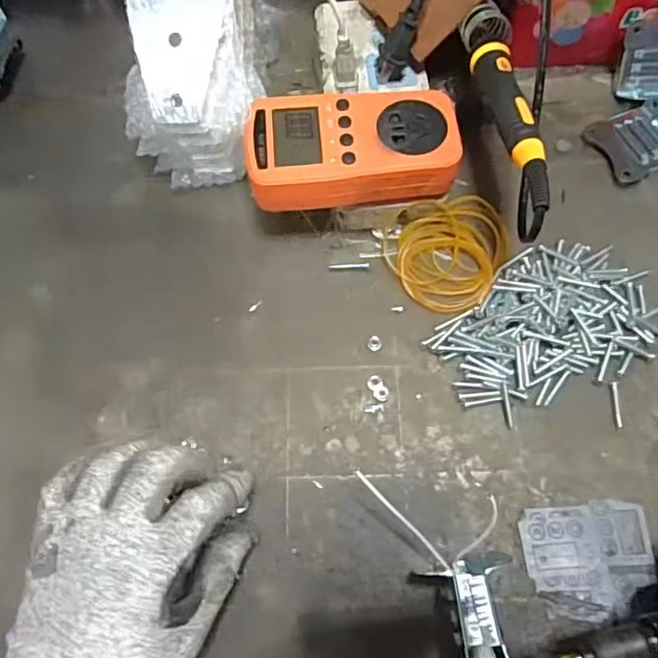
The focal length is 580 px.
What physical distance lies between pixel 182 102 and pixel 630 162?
0.304 metres

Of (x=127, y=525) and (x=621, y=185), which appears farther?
(x=621, y=185)

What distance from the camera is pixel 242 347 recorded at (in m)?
0.372

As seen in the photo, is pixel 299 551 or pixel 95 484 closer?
pixel 95 484

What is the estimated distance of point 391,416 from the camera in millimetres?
352

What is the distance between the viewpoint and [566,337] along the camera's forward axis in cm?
36.0

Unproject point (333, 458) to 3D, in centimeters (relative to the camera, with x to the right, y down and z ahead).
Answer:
(0.3, 7.6, 34.5)

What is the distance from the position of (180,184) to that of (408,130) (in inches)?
6.57

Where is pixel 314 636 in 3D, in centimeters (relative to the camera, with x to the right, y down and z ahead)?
(-0.8, 16.1, 31.0)

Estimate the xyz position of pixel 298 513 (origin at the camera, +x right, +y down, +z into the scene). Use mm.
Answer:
(-18, 104, 334)

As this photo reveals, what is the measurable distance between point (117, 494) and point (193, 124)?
0.731 ft

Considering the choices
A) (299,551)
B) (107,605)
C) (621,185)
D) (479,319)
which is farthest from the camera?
(621,185)

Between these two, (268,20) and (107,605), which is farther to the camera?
(268,20)

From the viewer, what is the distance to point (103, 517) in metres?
0.261

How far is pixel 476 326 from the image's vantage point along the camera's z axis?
36.2 centimetres

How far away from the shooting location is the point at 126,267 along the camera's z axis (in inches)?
15.58

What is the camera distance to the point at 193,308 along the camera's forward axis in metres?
0.384

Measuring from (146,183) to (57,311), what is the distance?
0.365ft

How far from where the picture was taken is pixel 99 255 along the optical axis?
399 millimetres

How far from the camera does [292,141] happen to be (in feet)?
1.140

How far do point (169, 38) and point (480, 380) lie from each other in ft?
0.917

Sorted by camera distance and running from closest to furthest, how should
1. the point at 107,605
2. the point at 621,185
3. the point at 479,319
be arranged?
the point at 107,605
the point at 479,319
the point at 621,185

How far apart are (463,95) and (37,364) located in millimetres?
351
